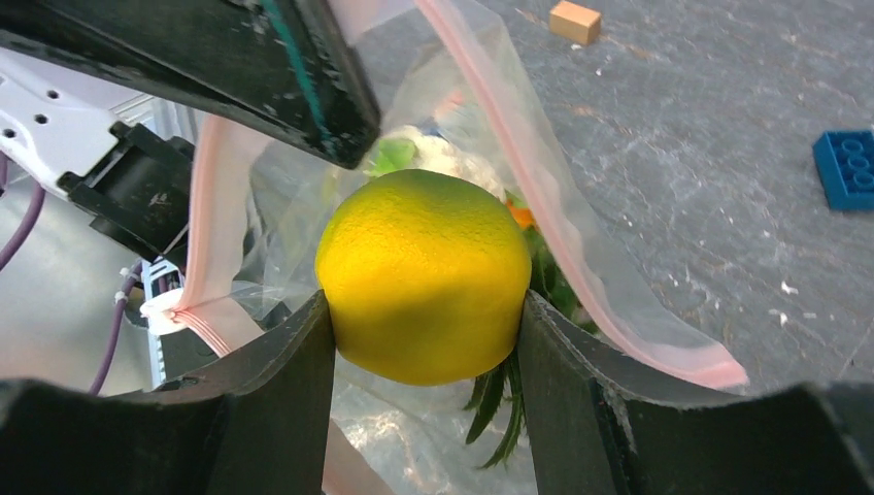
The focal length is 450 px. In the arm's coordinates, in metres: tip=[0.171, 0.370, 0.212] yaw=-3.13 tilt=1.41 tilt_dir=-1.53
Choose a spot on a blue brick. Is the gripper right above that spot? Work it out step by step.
Blue brick: pixel (845, 146)
Spot straight below the gripper: (430, 299)
Offset right in the image: about 0.300 m
Offset up in the image: about 0.187 m
Image right, in the arm's axes = (cos(yaw), sin(yaw)) = (cos(-3.13), sin(-3.13)) = (-1.000, -0.012)
Image up, in the arm's axes = (-sin(yaw), cos(yaw)) = (0.012, -1.000)
Move = offset right * image right + offset up * image up = 0.300 * (-1.000, -0.012) + 0.187 * (0.012, -1.000) = (-0.298, -0.191) m
New position = tip + move = (0.171, 0.370) + (-0.298, -0.191) = (-0.127, 0.179) m
Distance to move = sqrt((-0.298)^2 + (-0.191)^2) = 0.354 m
Lined up (within 0.02 m)? 0.354 >= 0.02, so no
